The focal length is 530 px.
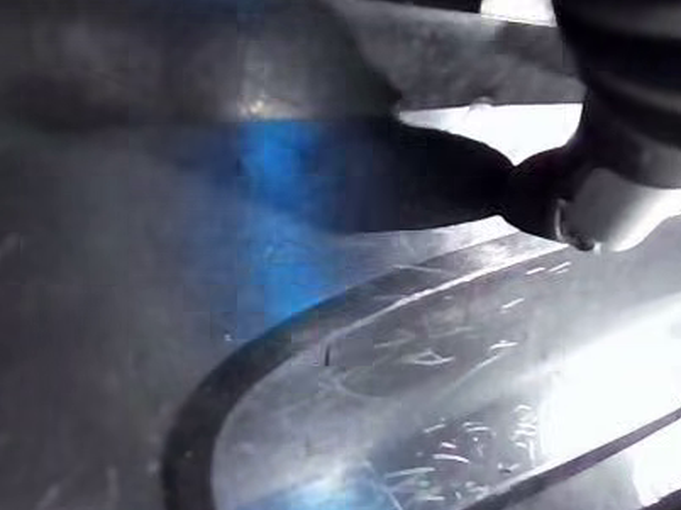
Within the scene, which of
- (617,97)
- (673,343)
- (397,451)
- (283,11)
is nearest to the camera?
(617,97)

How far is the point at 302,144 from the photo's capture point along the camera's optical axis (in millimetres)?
112

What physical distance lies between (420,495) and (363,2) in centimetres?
11.2

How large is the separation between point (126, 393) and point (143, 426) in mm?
10

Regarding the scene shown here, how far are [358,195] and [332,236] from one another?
0.012m

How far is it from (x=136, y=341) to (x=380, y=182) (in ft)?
0.226

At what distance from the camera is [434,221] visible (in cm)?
13.2

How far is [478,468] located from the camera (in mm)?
136

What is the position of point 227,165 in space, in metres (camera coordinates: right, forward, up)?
(-0.022, 0.104, 0.017)

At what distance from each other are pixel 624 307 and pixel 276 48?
13.0 cm

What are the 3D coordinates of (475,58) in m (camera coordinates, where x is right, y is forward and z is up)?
(0.029, 0.115, 0.042)

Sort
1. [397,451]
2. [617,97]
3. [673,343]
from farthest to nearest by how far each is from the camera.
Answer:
[673,343], [397,451], [617,97]

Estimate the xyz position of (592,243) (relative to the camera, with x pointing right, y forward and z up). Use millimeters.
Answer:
(55, 114, 2)

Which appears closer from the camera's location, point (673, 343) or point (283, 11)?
point (283, 11)

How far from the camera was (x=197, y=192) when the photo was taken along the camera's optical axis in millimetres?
100

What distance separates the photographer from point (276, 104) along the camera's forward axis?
106 millimetres

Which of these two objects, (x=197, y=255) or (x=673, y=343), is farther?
(x=673, y=343)

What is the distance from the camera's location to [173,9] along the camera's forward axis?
91mm

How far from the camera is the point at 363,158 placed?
12.1 centimetres

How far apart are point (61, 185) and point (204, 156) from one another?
0.088 feet

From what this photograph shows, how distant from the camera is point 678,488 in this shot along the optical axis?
0.218m

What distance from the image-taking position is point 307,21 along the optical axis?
0.097m
